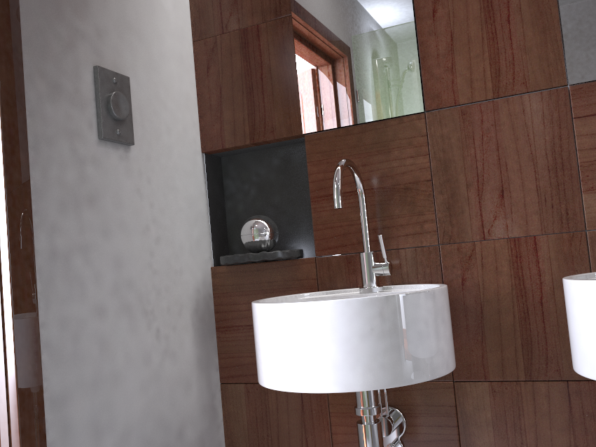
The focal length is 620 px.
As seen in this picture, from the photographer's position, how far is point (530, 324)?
4.50ft

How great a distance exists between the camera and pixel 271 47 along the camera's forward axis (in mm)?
1651

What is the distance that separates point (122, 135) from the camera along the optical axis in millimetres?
1411

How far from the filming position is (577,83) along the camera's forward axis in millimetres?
1343

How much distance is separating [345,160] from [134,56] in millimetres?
579

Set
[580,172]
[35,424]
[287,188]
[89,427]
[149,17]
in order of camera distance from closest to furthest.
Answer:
1. [35,424]
2. [89,427]
3. [580,172]
4. [149,17]
5. [287,188]

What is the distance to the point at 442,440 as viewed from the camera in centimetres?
144

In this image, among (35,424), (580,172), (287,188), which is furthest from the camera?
(287,188)

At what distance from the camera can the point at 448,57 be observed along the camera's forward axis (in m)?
1.46

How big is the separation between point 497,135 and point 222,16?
0.82 metres

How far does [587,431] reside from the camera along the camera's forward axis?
1319mm

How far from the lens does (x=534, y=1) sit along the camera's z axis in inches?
54.5

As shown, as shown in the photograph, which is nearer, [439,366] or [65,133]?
[439,366]

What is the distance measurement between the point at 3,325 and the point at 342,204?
692 mm

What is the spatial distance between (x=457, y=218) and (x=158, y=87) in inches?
31.9

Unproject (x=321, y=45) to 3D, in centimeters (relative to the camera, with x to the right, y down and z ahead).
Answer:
(6, -45, 159)

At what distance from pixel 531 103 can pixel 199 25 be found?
0.92 meters

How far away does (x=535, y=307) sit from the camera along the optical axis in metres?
1.37

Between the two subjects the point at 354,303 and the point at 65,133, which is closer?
the point at 354,303

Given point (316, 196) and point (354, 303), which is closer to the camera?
point (354, 303)

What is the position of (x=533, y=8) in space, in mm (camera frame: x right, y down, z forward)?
(525, -479, 1385)

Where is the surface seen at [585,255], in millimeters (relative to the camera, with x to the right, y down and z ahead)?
(617, 68, 1329)

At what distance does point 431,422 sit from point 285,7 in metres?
1.11
